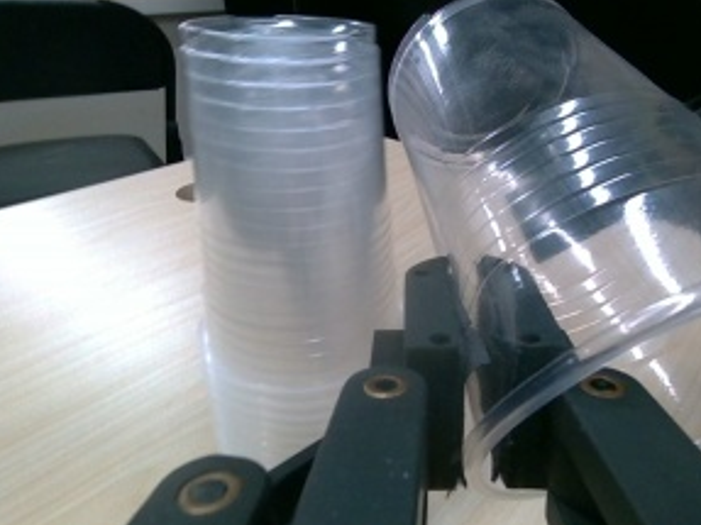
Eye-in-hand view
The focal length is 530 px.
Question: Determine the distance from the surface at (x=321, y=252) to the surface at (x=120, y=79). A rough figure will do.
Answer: It's about 44 in.

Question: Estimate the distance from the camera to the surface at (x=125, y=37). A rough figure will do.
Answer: Estimated at 42 in.

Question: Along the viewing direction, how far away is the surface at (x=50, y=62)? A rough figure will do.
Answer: About 40 in from the camera.

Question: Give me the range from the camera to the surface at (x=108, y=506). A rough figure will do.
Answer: About 9 in.

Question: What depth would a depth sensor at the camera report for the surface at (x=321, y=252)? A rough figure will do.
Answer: The camera is 6 in from the surface at (x=321, y=252).

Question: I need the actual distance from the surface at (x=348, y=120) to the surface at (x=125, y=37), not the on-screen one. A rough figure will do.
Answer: Straight line: 43 in.

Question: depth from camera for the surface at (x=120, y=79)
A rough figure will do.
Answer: That's 43 in.

